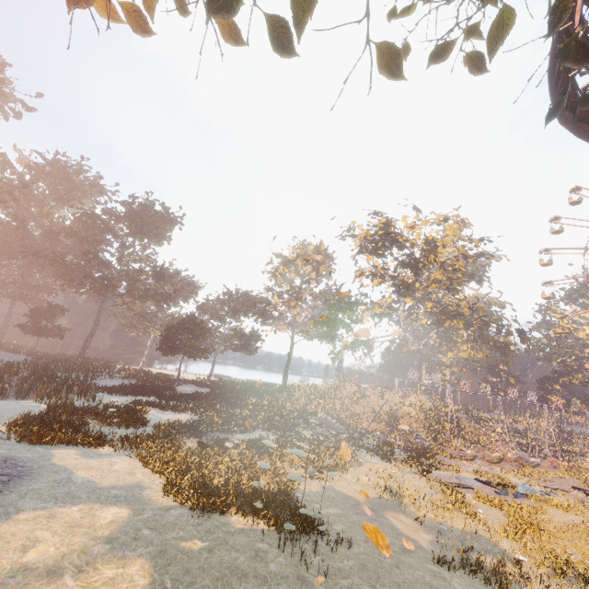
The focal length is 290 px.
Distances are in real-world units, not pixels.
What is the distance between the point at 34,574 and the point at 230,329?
59.1m

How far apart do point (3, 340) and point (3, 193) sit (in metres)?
30.3

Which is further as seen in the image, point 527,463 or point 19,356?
point 19,356

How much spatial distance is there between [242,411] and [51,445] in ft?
52.5

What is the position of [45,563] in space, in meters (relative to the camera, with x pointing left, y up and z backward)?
(4.89, -5.29, -5.79)

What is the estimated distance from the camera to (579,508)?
17.8m

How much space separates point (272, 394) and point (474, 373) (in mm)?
61686

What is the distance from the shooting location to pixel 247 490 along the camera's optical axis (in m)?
10.6

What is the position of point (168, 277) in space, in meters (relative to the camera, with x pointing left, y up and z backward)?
(19.40, 2.63, -45.47)

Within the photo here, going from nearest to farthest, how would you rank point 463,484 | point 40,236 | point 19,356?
point 463,484
point 19,356
point 40,236

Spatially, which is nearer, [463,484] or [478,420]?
[463,484]

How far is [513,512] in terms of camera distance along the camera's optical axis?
14.7m

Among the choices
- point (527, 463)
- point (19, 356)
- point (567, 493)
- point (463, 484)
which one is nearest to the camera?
point (463, 484)

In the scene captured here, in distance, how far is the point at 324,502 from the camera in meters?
11.0

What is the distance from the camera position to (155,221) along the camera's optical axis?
45.8 meters

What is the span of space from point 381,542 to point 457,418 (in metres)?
42.9

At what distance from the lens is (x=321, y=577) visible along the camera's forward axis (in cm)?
552

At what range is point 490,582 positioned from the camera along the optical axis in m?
8.19

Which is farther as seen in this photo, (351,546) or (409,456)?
(409,456)

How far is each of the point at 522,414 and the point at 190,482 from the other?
279 feet

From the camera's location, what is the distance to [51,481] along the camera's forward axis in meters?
8.87

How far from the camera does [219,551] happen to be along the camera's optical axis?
7023 mm

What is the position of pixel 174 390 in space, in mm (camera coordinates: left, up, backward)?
(12744, -10205, -31250)
